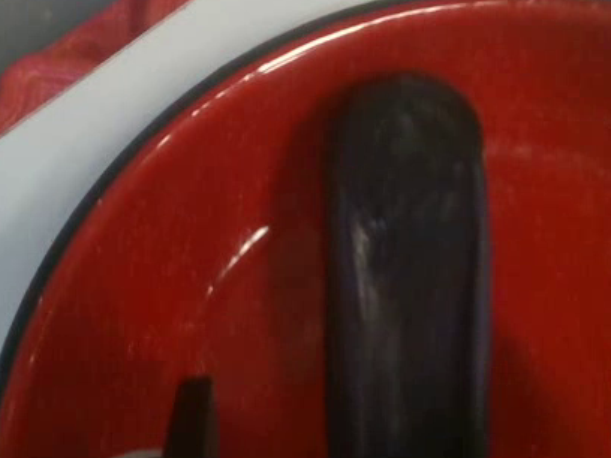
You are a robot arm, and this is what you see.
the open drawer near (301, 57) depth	not in this picture
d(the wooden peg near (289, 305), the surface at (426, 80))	not in this picture
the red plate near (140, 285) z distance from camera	8.9 inches
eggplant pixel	(408, 316)
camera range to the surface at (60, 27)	19.5 inches
